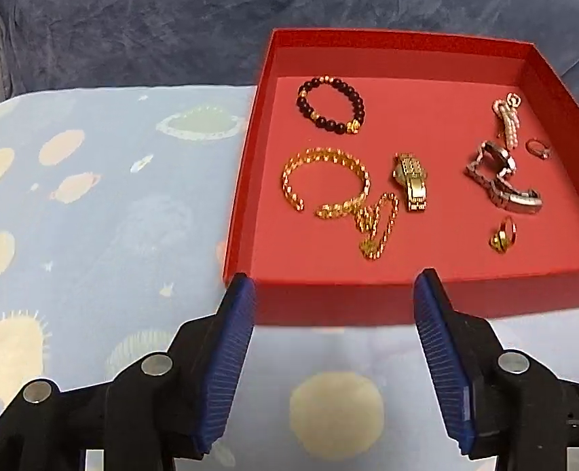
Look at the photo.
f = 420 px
| estimated depth of pixel (244,210) | 22.6 centimetres |
| pixel (427,403) distance to camera | 19.1 centimetres |
| straight-line distance pixel (61,242) to pixel (328,272) | 18.3 centimetres |
